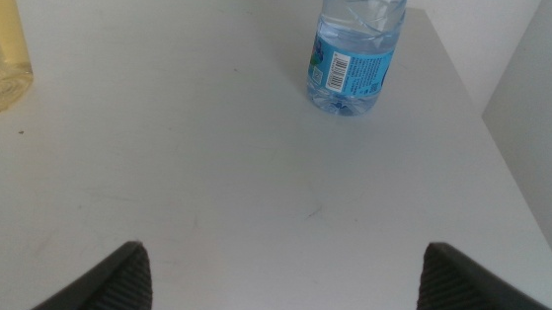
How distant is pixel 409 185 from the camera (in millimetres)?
339

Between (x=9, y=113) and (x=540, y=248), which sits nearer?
(x=540, y=248)

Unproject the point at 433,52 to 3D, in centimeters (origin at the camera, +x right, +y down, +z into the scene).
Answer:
(17.8, -11.5, 51.1)

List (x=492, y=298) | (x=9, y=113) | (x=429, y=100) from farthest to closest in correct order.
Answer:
1. (x=429, y=100)
2. (x=9, y=113)
3. (x=492, y=298)

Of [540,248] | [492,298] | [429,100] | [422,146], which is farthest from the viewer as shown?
[429,100]

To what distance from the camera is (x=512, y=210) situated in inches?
13.13

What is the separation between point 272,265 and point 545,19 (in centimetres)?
49.1

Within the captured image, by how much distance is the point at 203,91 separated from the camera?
38.9cm

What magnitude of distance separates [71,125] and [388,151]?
0.25 meters

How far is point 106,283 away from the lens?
90 mm

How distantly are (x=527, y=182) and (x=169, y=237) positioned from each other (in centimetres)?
46.4

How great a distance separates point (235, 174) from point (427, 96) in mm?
223

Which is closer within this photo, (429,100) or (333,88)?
(333,88)

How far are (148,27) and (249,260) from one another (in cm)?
29.6

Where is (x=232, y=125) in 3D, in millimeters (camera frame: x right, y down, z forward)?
(-35, -24, 360)

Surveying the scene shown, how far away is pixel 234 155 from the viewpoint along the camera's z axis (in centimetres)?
33.4

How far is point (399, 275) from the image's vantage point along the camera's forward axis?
0.906ft

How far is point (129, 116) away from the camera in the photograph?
0.35m

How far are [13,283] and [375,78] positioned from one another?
287 mm

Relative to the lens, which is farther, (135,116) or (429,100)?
(429,100)

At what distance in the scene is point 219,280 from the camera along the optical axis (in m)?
0.26

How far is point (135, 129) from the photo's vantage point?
0.34 m

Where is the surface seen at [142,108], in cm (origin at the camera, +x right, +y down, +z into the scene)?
(-10.8, -3.8, 35.9)
